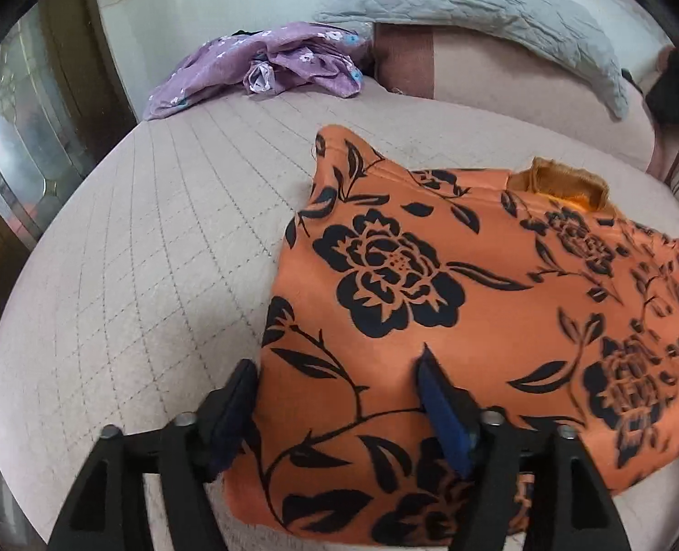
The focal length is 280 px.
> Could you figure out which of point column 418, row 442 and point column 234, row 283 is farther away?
Point column 234, row 283.
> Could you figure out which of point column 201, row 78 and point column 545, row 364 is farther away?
Point column 201, row 78.
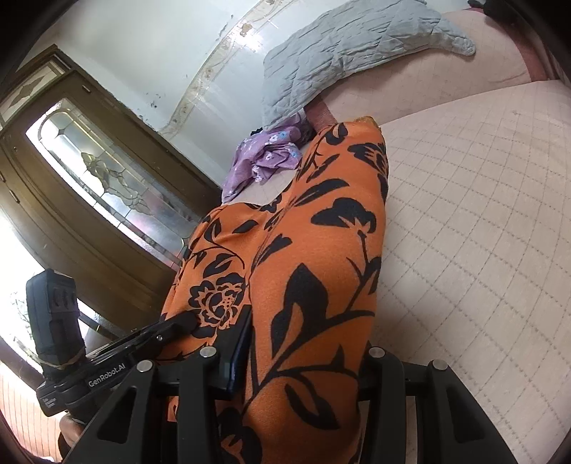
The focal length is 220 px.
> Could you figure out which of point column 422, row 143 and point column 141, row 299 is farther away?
Point column 141, row 299.
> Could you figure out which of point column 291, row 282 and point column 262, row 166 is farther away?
Point column 262, row 166.
